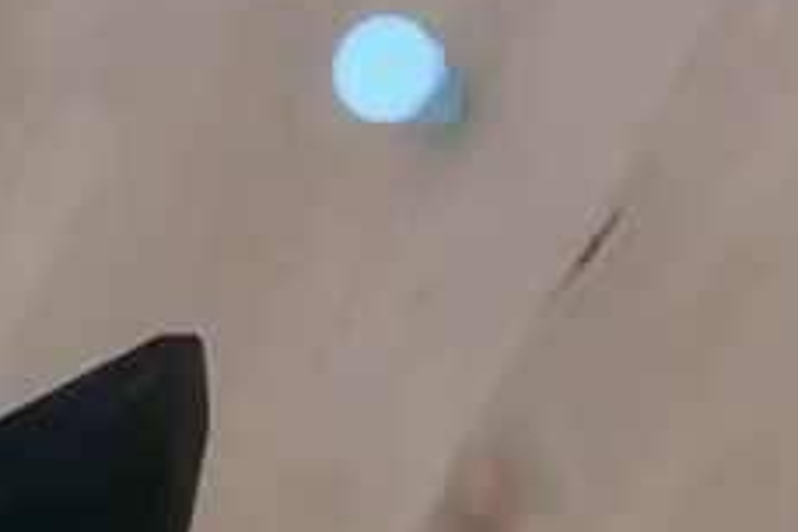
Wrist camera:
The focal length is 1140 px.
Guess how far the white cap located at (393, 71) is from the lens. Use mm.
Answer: I'd say 280mm.
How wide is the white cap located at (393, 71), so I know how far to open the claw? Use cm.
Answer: 3cm, roughly.
